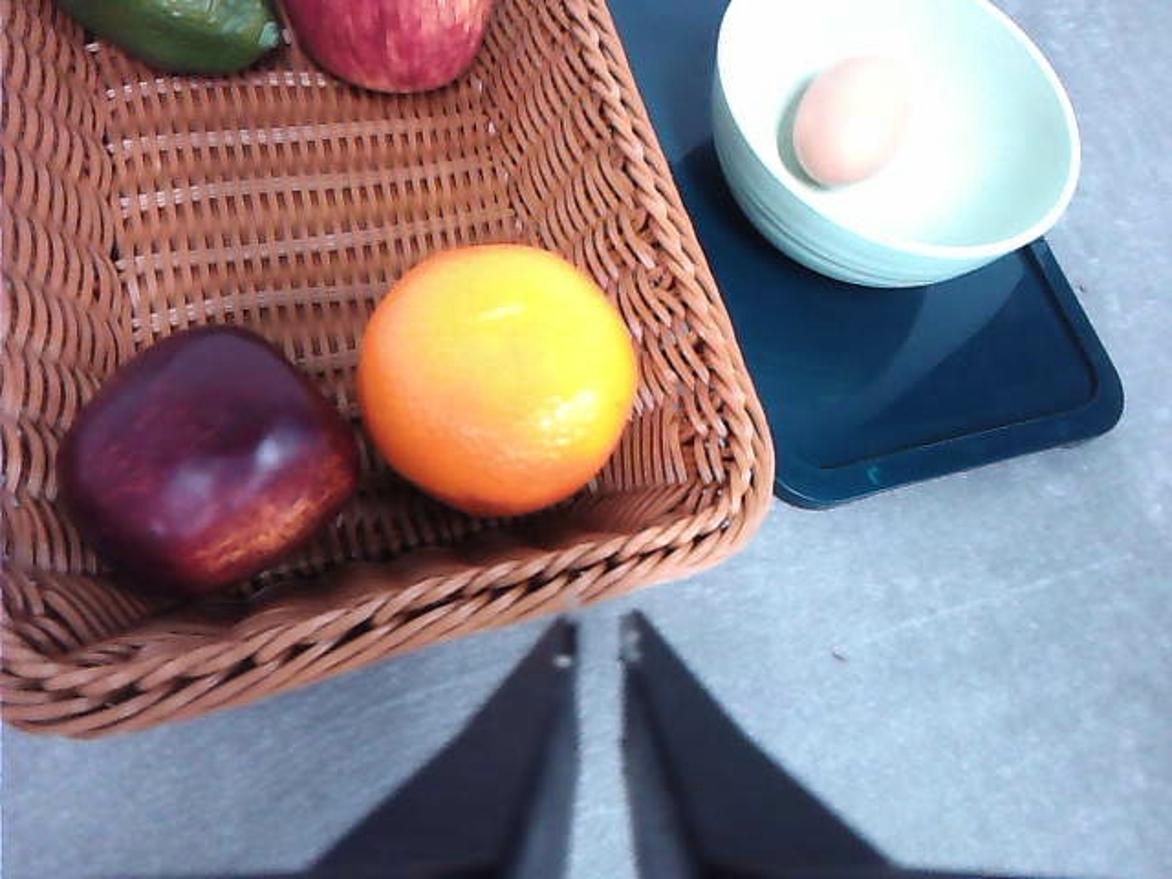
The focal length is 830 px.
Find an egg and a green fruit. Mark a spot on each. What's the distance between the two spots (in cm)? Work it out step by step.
Egg: at (856, 108), depth ≈ 33.0 cm
Green fruit: at (176, 35), depth ≈ 26.1 cm
Gap across the image ≈ 23.3 cm
Depth gap = 33.0 - 26.1 = 6.9 cm
Distance = sqrt(gap across the image^2 + depth gap^2) = sqrt(23.3^2 + 6.9^2) = 24.3 cm
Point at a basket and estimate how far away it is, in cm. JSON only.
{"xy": [262, 200], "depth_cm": 28.2}
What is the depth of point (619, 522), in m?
0.228
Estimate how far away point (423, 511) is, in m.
0.252
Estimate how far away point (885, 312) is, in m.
0.333
